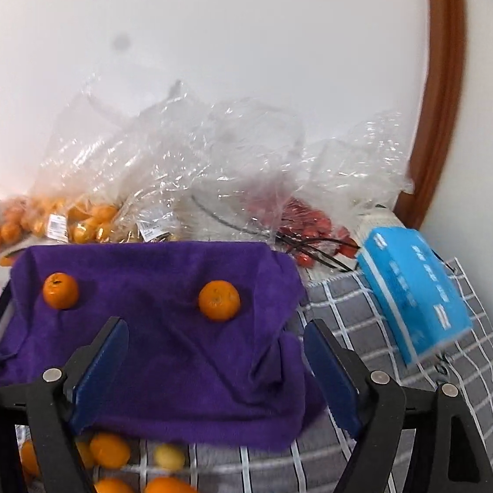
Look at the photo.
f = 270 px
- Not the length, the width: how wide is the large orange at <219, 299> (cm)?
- 4.2 cm.
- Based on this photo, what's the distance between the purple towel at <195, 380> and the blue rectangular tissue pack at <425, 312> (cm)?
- 22.8 cm.
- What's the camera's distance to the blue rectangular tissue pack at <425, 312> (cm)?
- 19.5 cm.
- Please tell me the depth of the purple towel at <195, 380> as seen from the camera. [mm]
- 223 mm.
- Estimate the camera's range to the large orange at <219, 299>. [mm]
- 257 mm.
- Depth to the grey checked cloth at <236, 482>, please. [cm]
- 15.3 cm.
